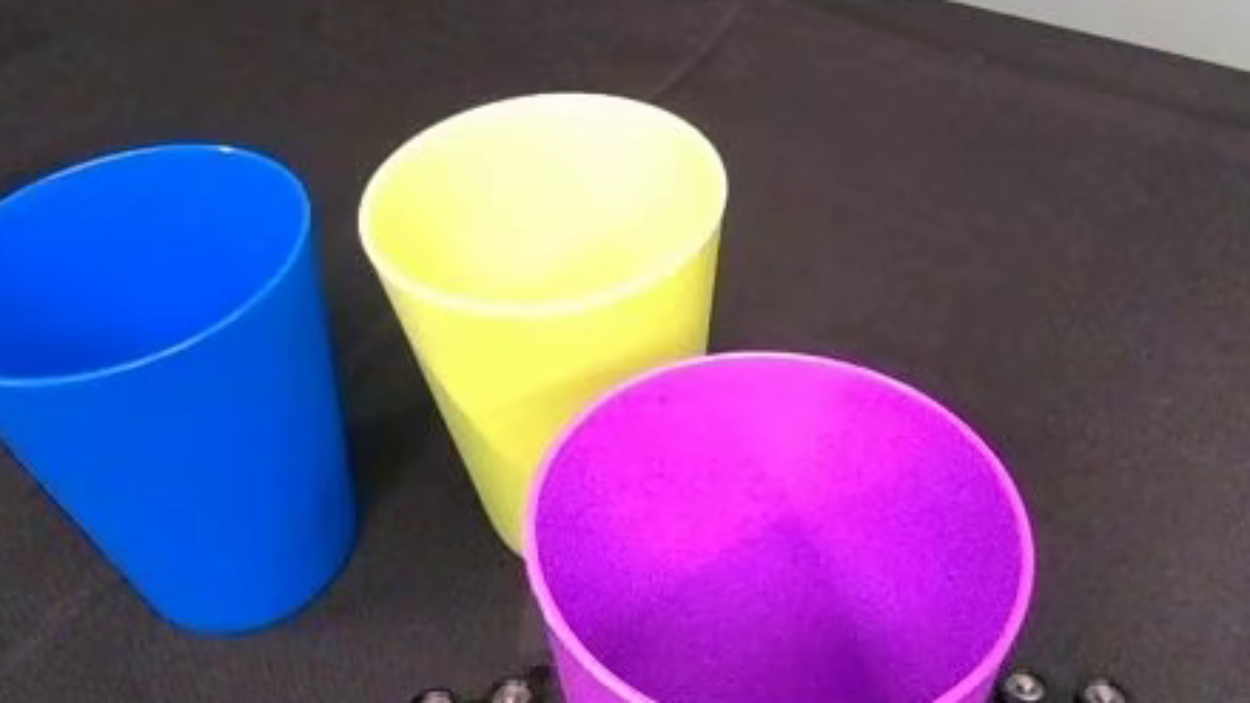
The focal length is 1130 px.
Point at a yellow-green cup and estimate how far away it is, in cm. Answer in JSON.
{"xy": [548, 260], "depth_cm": 23.4}
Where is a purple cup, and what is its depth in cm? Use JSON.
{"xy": [773, 570], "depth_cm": 17.2}
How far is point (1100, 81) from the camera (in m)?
0.368
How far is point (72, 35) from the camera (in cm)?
42.7
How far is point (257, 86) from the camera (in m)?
0.390
